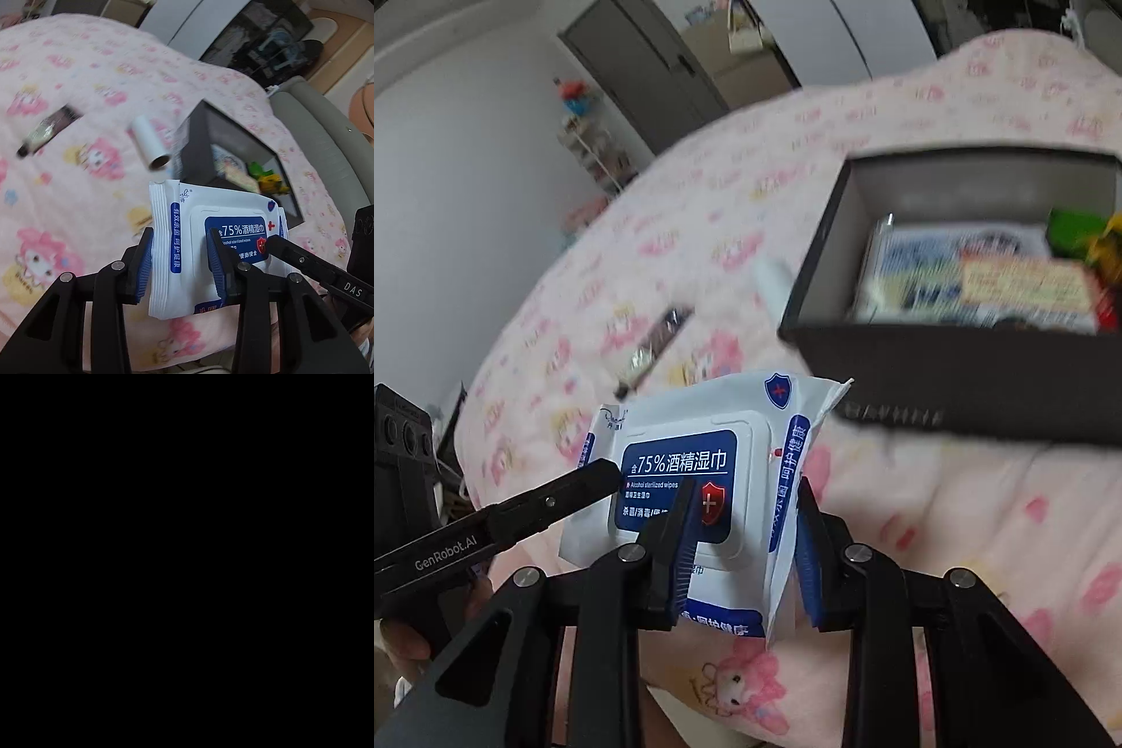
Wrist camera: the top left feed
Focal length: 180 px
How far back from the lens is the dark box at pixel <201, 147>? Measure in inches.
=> 11.2 in
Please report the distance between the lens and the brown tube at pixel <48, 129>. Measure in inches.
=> 8.2 in
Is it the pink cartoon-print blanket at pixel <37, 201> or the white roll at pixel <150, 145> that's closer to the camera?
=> the pink cartoon-print blanket
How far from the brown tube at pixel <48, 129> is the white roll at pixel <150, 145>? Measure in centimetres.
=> 18.0 cm
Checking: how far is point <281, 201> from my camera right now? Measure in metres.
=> 0.434 m
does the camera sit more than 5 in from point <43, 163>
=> yes
